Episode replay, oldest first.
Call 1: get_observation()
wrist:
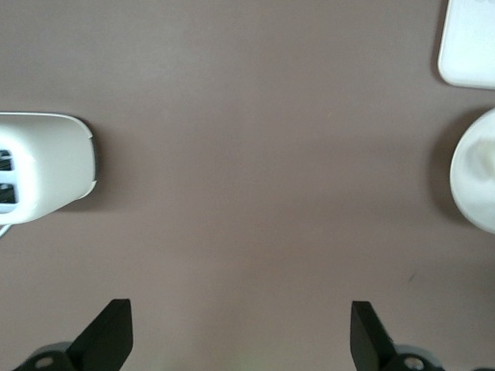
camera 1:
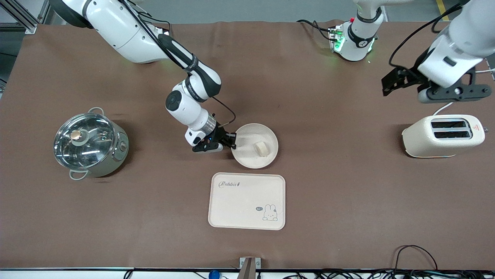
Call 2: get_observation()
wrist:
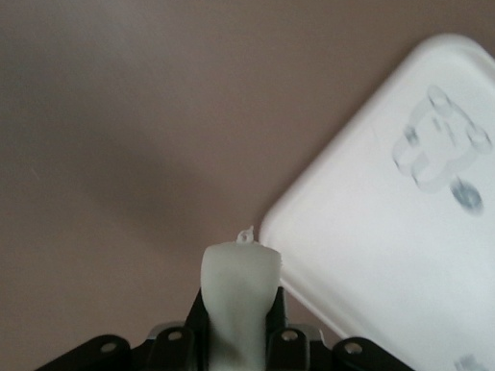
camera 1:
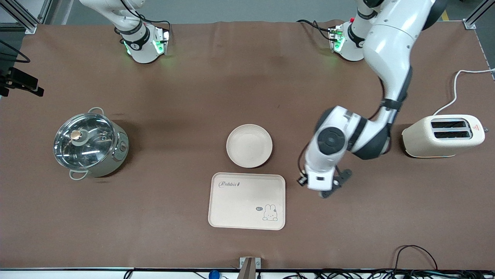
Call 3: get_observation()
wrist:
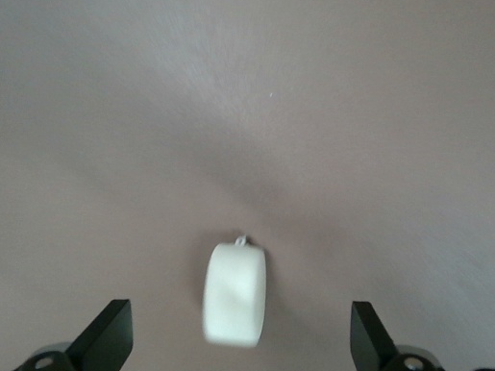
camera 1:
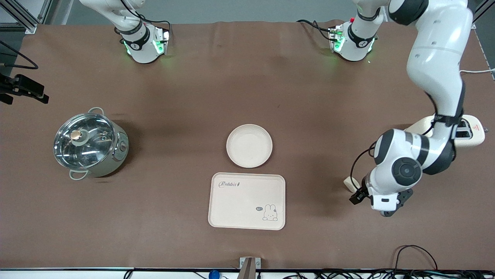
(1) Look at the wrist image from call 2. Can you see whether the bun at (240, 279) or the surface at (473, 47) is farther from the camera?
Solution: the surface at (473, 47)
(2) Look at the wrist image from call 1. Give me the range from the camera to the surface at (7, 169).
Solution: 0.475 metres
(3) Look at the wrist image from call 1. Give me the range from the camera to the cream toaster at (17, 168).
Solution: 0.459 metres
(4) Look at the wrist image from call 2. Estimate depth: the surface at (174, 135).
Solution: 0.275 metres
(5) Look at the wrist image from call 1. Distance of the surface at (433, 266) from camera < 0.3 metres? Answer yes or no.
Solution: no
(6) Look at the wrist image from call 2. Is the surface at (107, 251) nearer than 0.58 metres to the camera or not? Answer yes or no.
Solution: yes
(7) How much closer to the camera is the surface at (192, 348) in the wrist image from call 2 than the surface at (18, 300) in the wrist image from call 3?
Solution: 0.170 metres
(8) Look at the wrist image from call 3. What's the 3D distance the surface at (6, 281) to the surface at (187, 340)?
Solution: 0.143 metres
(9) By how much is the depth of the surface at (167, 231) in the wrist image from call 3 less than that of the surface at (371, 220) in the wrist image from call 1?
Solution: 0.352 metres
